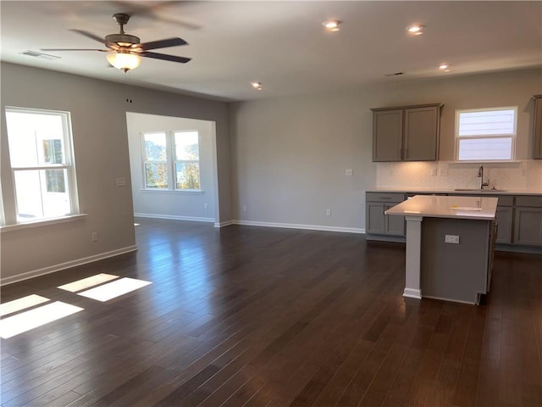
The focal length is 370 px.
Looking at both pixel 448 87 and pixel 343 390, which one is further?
pixel 448 87

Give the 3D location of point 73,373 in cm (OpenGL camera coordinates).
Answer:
(-134, -115, -253)

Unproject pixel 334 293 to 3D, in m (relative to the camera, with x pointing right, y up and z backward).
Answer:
(0.67, -0.94, -3.90)

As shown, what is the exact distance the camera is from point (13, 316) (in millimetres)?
3475

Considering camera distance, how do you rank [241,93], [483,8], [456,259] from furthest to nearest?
1. [241,93]
2. [456,259]
3. [483,8]

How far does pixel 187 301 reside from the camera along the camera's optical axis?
3.77 m

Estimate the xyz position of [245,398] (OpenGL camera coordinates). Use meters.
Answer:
(-0.15, -1.16, -2.22)

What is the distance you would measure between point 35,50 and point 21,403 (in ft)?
11.2

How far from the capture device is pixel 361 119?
6.73m

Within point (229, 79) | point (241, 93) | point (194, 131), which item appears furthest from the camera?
point (194, 131)

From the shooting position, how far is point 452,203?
427 centimetres

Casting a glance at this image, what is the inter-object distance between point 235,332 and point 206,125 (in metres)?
6.07

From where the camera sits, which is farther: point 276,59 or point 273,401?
point 276,59

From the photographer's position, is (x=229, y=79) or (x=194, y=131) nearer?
(x=229, y=79)

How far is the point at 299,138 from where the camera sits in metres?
7.39

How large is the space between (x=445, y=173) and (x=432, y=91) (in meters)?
1.36

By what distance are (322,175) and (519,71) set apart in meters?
3.47

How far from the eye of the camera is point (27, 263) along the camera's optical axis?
4.63m

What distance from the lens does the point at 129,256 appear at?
222 inches

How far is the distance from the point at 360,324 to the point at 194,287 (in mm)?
1902

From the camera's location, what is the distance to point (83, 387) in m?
2.37

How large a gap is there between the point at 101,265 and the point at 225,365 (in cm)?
327

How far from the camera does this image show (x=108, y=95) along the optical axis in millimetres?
5527
